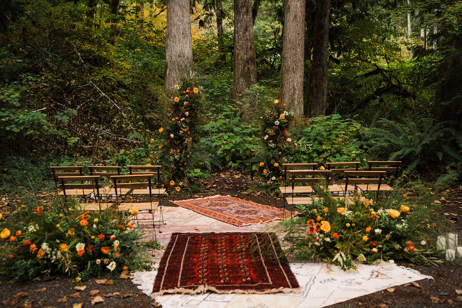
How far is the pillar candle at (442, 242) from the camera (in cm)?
440.6
